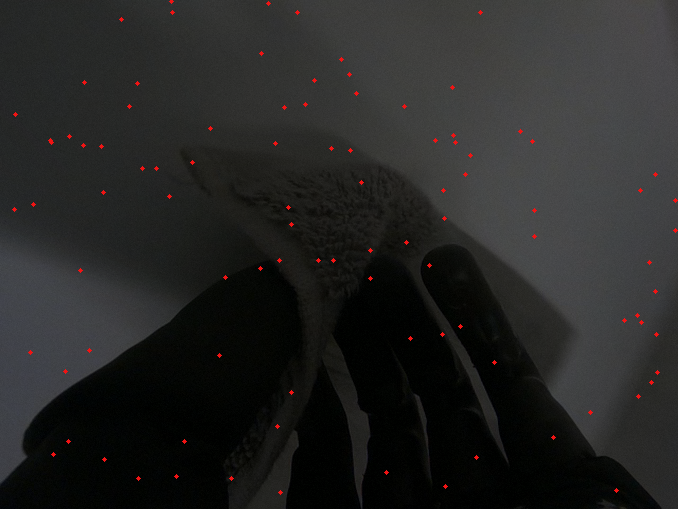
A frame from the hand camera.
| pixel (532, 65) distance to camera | 273 millimeters |
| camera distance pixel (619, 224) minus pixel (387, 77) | 180 millimeters |
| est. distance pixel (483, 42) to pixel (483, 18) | 13 millimeters |
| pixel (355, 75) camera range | 224 millimeters |
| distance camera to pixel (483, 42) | 251 millimeters |
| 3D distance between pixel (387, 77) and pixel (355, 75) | 20 millimeters |
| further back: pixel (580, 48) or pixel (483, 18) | Pixel (580, 48) |
